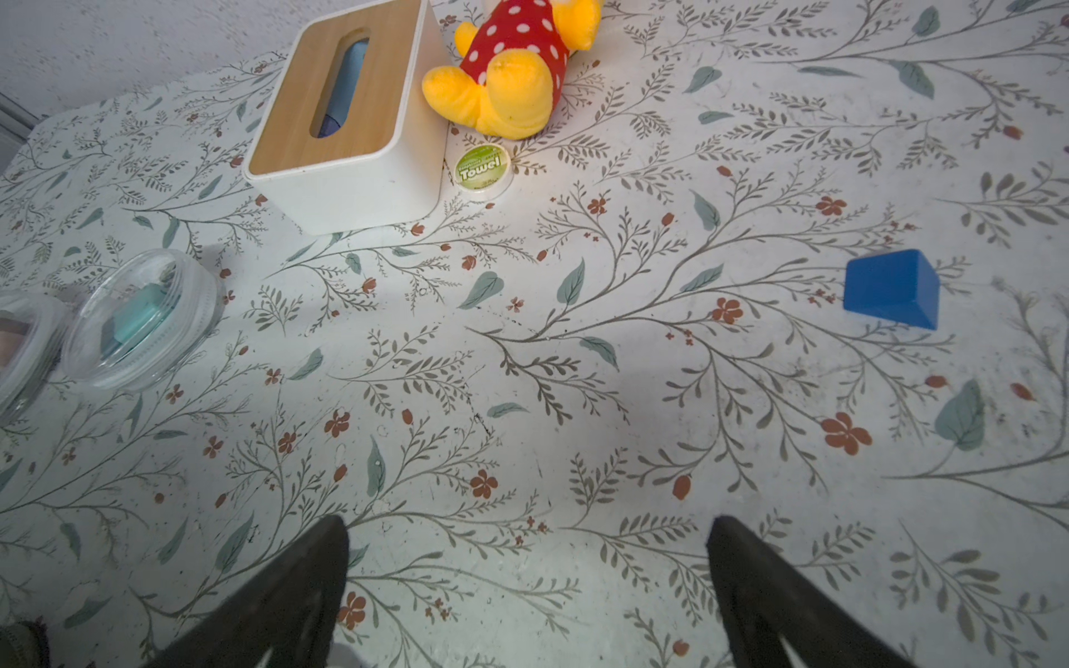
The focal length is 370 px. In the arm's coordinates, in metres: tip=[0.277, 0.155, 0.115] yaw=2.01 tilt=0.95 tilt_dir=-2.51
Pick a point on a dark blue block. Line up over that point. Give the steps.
Dark blue block: at (891, 290)
Spot straight below the gripper: (584, 535)
Error right in the picture ≈ 0.162 m
Error up in the picture ≈ 0.104 m
Picture right, in the arm's axes = (cos(yaw), sin(yaw)) = (cos(2.01), sin(2.01)) = (-0.425, 0.905)
Picture up, in the arm's axes = (-sin(yaw), cos(yaw)) = (-0.905, -0.425)
Move = error right * picture right + error up * picture up = 0.162 * (-0.425, 0.905) + 0.104 * (-0.905, -0.425) = (-0.163, 0.102) m
Goal = tip + move = (0.277, 0.155) + (-0.163, 0.102) = (0.114, 0.257) m
Distance to move = sqrt((-0.163)^2 + 0.102^2) = 0.192 m
Lined up to begin with (within 0.02 m)? 0.192 >= 0.02, so no
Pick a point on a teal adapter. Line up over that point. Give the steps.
Teal adapter: at (135, 318)
Spot straight below the gripper: (584, 535)
Error right in the picture ≈ -0.305 m
Error up in the picture ≈ 0.124 m
Picture right, in the arm's axes = (cos(yaw), sin(yaw)) = (cos(2.01), sin(2.01)) = (-0.425, 0.905)
Picture up, in the arm's axes = (-sin(yaw), cos(yaw)) = (-0.905, -0.425)
Move = error right * picture right + error up * picture up = -0.305 * (-0.425, 0.905) + 0.124 * (-0.905, -0.425) = (0.017, -0.329) m
Goal = tip + move = (0.277, 0.155) + (0.017, -0.329) = (0.294, -0.174) m
Distance to move = sqrt(0.017^2 + (-0.329)^2) = 0.329 m
Lined up to begin with (within 0.02 m)? 0.329 >= 0.02, so no
